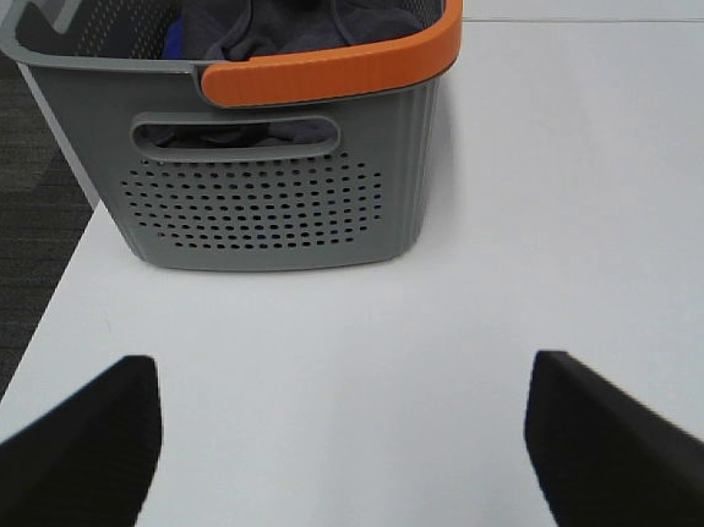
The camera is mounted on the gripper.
Camera distance of the spot at 383,99 (cm)?
=> 33.2
what is distance of the towel at pixel 284,21 to the camera
I need it in cm.
=> 55.1
depth from camera for the grey perforated basket at pixel 272,204
I need it in cm.
=> 39.4
Which object, the spot at 45,515 or the spot at 332,154, has more distance to the camera?
=> spot at 332,154
Is the spot at 680,235 nearer than 100 cm to the camera or not? Return a boolean.
=> True
What distance is the spot at 511,95 from the camera at (cm)?
=> 59.4
